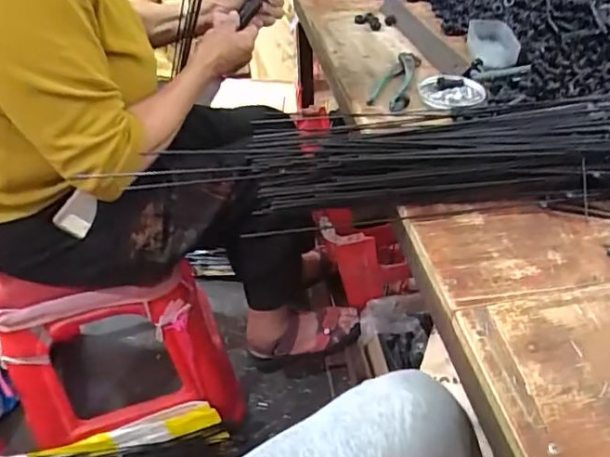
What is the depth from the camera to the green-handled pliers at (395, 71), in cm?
77.7
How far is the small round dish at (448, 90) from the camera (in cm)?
75.7
